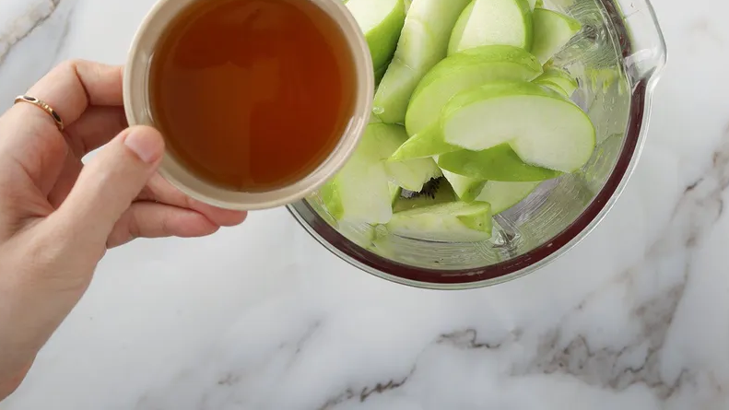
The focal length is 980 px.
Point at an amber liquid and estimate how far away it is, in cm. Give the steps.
Position in the image: (252, 86)
Edge pixels: (177, 158), (326, 14)
Apparent size = sqrt((326 - 177)^2 + (158 - 14)^2) = 207 px
True size ≈ 7.8 cm
Depth = focal length * true size / apparent size = 980 * 7.8 / 207 = 36.9 cm
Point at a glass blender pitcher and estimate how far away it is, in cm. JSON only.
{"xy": [590, 57], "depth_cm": 42.5}
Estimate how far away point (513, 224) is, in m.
0.430
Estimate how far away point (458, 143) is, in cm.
35.0
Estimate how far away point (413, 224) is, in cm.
39.2
